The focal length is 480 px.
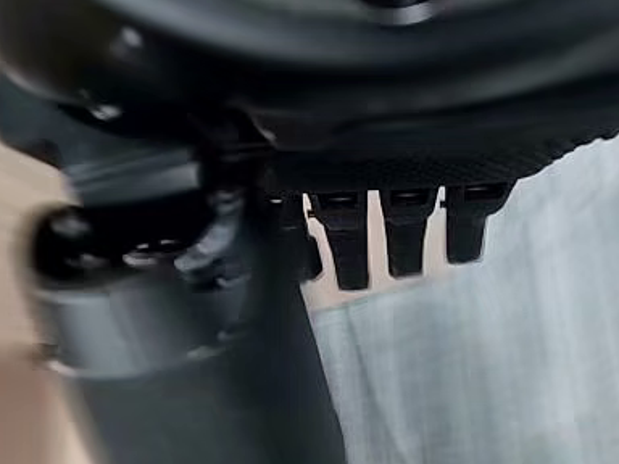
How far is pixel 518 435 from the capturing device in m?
0.508

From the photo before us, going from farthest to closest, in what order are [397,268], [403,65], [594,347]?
[594,347] > [397,268] > [403,65]

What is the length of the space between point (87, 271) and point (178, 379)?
1.8cm

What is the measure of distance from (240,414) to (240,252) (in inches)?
0.93

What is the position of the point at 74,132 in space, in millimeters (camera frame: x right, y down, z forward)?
(-27, -11, 63)

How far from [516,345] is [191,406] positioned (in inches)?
21.73

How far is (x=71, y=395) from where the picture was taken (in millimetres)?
68

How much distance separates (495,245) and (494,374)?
16.0 centimetres

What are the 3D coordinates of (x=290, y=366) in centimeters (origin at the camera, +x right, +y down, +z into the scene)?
(-0.3, 2.0, 7.1)

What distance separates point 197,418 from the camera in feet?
0.222

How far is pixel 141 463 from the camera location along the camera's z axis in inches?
2.74

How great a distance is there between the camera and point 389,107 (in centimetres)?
5.4

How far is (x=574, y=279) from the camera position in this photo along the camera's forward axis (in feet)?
1.782

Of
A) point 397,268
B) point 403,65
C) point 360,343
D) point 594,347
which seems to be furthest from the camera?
point 360,343

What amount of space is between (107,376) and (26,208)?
0.221m

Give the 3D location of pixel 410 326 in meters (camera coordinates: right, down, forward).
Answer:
(0.126, 0.118, 0.593)

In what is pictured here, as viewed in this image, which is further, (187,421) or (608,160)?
(608,160)

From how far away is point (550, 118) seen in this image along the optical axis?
0.183 feet

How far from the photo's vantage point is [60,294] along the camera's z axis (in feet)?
0.206

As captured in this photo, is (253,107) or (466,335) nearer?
(253,107)

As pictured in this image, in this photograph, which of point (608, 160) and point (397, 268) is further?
point (608, 160)

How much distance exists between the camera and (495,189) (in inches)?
3.93
